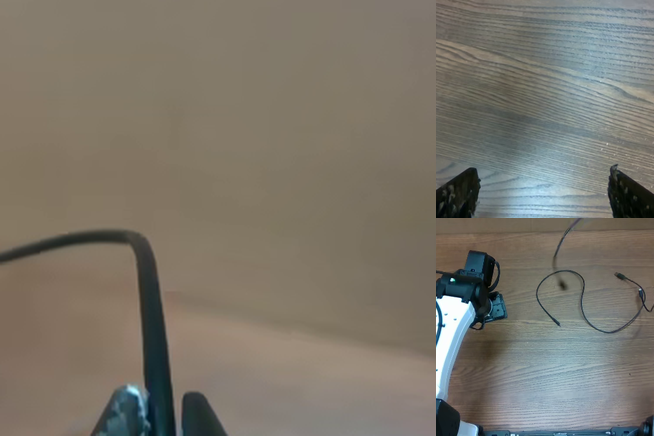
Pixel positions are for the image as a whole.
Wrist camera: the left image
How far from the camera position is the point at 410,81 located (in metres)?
0.42

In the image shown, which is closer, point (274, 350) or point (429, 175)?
point (429, 175)

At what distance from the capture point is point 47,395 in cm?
63.8

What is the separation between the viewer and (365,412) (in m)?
0.59

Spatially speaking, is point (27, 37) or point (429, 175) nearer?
point (429, 175)

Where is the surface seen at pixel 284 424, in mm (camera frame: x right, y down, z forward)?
(67, 211, 586)

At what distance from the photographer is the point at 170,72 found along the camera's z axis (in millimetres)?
491

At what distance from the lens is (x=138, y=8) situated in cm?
45.4

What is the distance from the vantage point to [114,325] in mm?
697

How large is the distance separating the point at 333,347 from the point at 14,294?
0.42m

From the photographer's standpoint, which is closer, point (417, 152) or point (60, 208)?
point (417, 152)

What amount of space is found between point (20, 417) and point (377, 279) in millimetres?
416

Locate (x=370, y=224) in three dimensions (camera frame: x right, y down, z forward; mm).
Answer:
(137, 5, 527)

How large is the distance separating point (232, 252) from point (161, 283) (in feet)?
0.45

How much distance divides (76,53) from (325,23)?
0.23 m

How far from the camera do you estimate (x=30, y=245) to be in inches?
30.69

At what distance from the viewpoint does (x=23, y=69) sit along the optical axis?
21.66 inches
